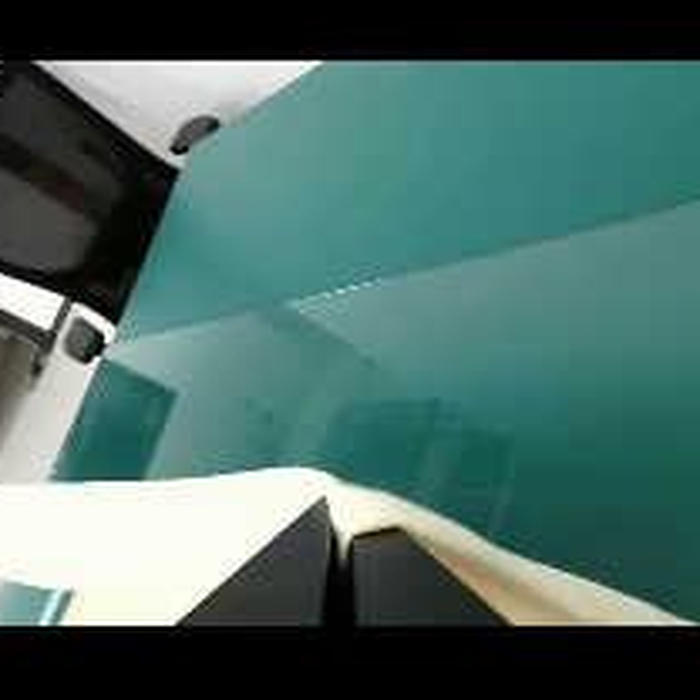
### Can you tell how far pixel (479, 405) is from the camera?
439 millimetres.

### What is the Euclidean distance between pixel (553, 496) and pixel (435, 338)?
151 millimetres.

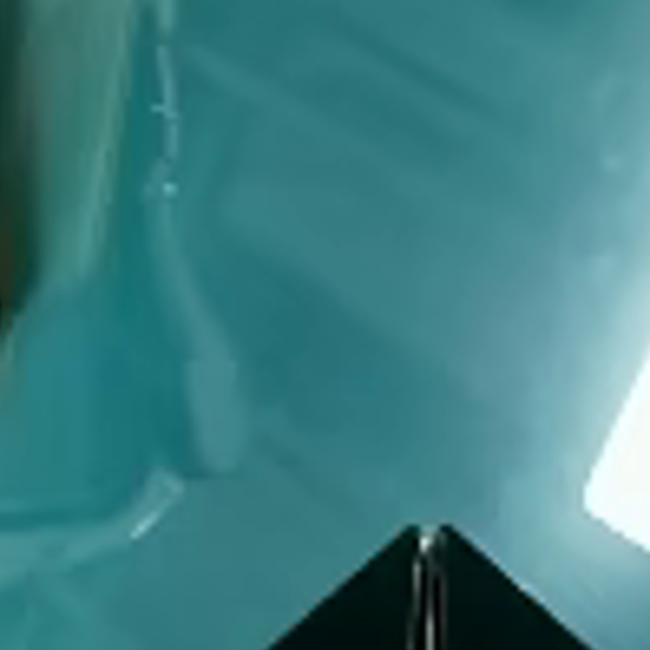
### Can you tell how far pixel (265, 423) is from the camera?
500 millimetres.

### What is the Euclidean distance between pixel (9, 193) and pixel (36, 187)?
14 millimetres.

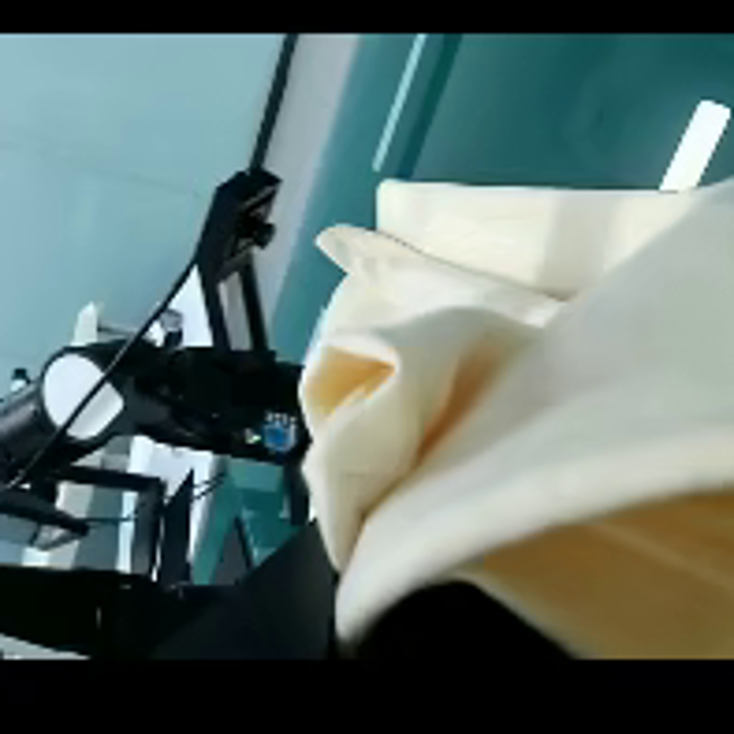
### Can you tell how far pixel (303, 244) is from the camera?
825 millimetres.

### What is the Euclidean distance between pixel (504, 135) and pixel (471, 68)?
81 millimetres.

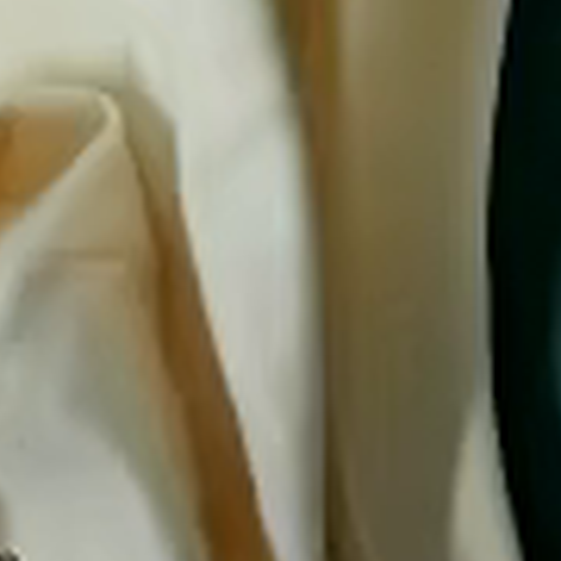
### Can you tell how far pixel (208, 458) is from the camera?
206 millimetres.

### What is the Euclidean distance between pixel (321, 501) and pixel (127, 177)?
56 millimetres.

